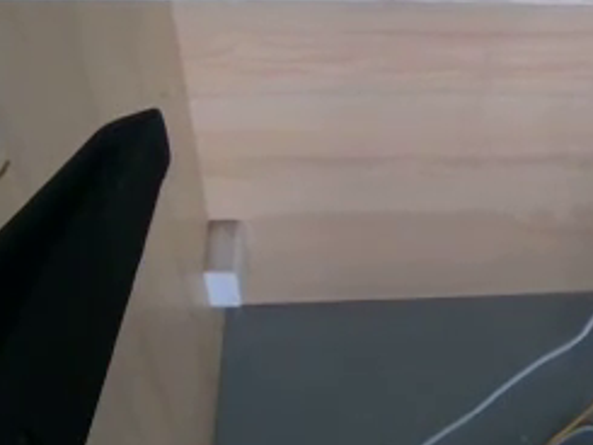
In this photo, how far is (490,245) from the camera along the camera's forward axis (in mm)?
1095

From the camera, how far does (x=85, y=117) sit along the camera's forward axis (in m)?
0.52

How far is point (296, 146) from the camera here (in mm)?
934

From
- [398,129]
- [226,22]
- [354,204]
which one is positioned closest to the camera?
[226,22]

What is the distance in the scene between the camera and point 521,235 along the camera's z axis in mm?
1080

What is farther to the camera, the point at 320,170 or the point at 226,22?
the point at 320,170

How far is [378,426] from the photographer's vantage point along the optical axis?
1089 millimetres

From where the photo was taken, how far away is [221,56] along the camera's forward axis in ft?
2.70

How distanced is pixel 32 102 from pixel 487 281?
2.787ft

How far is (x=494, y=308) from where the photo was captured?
1.17 meters

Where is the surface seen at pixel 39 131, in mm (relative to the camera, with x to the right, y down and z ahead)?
(-136, -49, 449)

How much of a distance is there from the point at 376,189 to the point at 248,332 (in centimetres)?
30.0

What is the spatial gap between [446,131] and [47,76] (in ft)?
1.83

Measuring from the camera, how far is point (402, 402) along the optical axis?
1.10m

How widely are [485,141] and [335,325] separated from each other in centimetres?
37.3

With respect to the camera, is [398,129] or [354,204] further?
[354,204]

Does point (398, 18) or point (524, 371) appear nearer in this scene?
point (398, 18)

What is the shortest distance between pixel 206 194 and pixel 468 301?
1.408ft

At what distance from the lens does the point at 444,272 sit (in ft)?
3.76

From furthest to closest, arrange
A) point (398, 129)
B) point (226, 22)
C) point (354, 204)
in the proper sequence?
point (354, 204) → point (398, 129) → point (226, 22)

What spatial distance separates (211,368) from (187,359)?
0.17 metres

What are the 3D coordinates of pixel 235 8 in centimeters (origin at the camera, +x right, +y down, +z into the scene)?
(-5.9, -20.5, 77.9)

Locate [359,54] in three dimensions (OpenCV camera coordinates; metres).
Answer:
(0.063, -0.173, 0.827)
